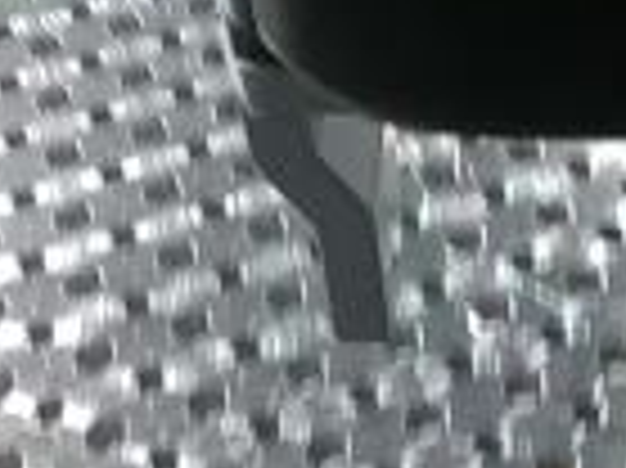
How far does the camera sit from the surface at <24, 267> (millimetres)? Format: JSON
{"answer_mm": 314}

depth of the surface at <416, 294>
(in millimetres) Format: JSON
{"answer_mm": 287}

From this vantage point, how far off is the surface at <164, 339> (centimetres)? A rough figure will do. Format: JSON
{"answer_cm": 29}

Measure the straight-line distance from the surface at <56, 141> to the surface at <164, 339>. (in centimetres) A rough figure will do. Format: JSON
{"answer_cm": 7}

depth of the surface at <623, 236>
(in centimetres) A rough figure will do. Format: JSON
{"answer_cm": 29}

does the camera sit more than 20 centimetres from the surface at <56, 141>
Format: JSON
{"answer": true}

